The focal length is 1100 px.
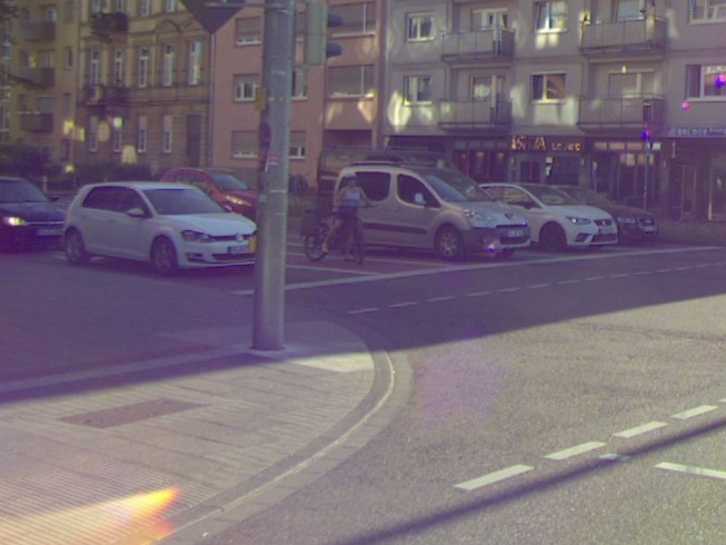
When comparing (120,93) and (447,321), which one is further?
(120,93)

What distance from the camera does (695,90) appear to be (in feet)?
131

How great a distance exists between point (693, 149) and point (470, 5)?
12.2 metres

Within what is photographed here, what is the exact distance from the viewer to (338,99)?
53.2 meters

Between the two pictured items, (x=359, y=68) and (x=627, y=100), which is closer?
(x=627, y=100)

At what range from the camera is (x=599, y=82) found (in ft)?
141

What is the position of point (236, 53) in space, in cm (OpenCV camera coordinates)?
(-646, -1108, 5921)

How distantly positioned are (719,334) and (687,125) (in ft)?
100.0

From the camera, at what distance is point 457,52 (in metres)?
46.9

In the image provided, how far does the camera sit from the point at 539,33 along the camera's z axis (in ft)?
146

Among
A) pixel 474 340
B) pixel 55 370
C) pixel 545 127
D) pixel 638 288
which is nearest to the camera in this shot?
pixel 55 370

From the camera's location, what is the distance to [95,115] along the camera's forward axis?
6968cm

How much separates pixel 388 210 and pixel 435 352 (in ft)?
38.5

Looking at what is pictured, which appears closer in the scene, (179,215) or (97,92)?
(179,215)

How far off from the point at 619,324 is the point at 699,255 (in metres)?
9.76

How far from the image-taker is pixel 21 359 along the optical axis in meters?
9.58

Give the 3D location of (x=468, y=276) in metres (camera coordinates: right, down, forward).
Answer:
(1.65, 0.06, 17.05)

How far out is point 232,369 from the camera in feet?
30.0

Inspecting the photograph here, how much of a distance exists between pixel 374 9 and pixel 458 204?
32590mm

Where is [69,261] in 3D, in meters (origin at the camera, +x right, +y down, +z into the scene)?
(-4.65, -0.20, 19.03)

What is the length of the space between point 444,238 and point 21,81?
5524 centimetres

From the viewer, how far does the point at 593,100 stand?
41.8m

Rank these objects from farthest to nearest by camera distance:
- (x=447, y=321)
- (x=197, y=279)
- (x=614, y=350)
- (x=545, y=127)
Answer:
1. (x=545, y=127)
2. (x=197, y=279)
3. (x=447, y=321)
4. (x=614, y=350)
